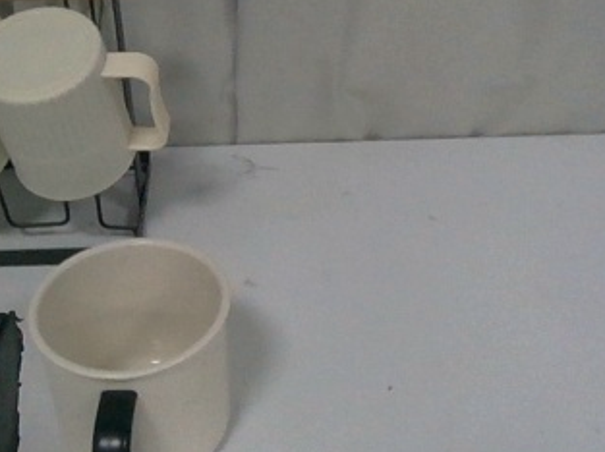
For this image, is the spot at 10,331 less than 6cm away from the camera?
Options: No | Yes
No

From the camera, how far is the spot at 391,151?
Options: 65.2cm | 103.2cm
65.2cm

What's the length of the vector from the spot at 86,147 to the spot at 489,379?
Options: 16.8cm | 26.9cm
26.9cm

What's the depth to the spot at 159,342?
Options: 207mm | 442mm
442mm

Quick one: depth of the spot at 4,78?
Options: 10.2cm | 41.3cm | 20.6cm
41.3cm

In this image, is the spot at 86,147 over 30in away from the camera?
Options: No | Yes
No

